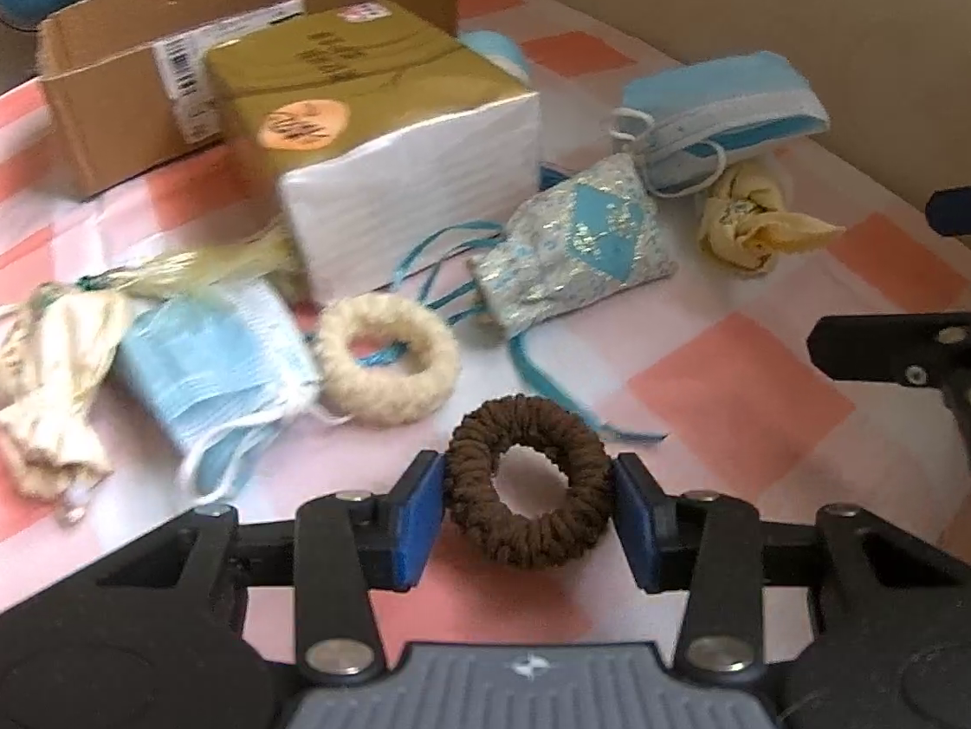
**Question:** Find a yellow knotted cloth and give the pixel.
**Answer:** (750, 220)

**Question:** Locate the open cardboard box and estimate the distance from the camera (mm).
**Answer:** (131, 77), 241 mm

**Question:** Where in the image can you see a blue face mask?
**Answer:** (217, 368)

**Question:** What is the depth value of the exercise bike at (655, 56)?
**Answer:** can't see any exercise bike

